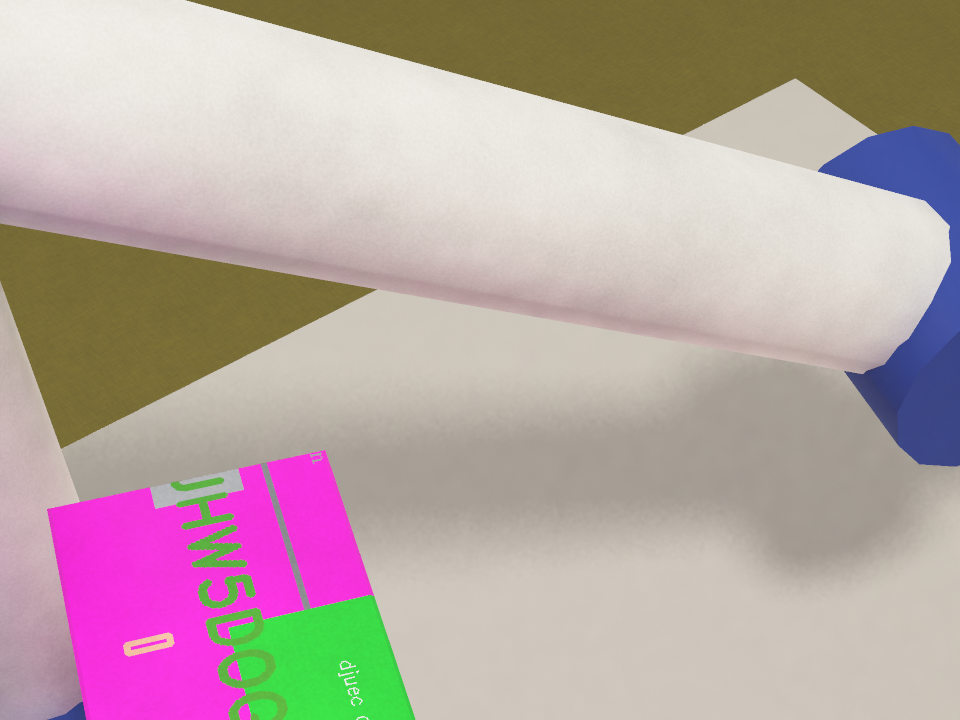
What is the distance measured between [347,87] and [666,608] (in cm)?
37.4

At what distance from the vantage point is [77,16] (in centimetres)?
36.9

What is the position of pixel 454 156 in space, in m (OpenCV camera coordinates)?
(-0.006, -0.048, 0.423)

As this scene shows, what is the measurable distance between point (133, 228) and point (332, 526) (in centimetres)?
8.0

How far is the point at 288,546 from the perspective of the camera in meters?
0.367

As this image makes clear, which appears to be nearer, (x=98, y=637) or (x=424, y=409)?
(x=98, y=637)

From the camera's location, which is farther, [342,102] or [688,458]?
[688,458]

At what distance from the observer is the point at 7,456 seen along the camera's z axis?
16.83 inches

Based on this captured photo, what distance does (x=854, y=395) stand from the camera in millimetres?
815

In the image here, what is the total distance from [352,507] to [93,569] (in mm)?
401

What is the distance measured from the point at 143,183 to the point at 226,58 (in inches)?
1.32

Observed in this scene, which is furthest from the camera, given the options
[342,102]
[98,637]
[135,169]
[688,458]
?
[688,458]

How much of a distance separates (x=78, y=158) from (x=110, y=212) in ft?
0.058

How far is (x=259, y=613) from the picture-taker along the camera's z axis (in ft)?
1.164

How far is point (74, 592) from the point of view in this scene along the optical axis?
357mm

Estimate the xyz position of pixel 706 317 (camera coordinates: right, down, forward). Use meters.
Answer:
(0.062, -0.012, 0.490)

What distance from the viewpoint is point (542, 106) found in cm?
45.3

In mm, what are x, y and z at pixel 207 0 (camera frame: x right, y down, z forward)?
(-365, -482, 2409)

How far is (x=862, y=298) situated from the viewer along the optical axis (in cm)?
51.4

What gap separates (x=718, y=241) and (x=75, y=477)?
38.4 centimetres

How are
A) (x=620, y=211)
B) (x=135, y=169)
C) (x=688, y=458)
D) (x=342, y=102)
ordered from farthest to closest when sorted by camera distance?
(x=688, y=458), (x=620, y=211), (x=342, y=102), (x=135, y=169)

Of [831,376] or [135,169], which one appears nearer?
[135,169]

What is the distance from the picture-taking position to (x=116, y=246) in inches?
81.19
